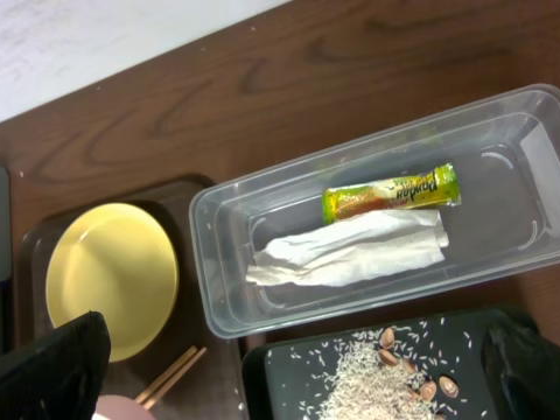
Would you need to slide right to line up with the yellow plate @ (113, 263)? Answer yes or no. Answer: No
How far to go forward till I'm level with the chopstick @ (147, 398) in centimeters? Answer: 22.7
Check the wrist cam and decide if the hand goes up or down to aim at the chopstick @ (147, 398). Answer: down
From the jaws, how far left or right is the white napkin @ (383, 243) in centimeters? Positive means right. Answer: 8.6
which way to nudge the arm for the yellow-green wrapper @ (429, 188), left or right Answer: right
Is it a move to the right to line the TCP up with the chopstick @ (147, 398)? Answer yes or no. Answer: No
